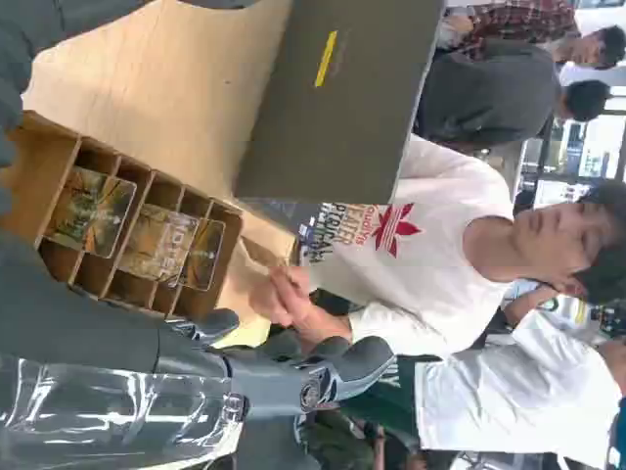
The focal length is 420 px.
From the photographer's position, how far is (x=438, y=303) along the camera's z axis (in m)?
0.856

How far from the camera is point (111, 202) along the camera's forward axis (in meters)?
0.304

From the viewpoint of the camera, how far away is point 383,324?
86.1 cm

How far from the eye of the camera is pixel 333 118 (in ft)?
1.632

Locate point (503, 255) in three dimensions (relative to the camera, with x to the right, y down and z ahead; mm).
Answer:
(346, 37, 786)

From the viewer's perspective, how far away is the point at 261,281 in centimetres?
69.0

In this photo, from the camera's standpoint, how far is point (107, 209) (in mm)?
302

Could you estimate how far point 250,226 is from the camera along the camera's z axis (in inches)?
25.10

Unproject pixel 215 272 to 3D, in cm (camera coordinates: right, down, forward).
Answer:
(-8.1, 3.1, 34.6)

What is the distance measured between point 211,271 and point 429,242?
24.69 inches

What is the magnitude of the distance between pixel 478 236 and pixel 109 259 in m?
0.697

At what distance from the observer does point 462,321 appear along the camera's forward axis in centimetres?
85.1

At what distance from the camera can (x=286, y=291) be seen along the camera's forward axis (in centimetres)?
65.7

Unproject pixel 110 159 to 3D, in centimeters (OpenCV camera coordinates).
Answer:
(-15.2, -5.7, 30.9)
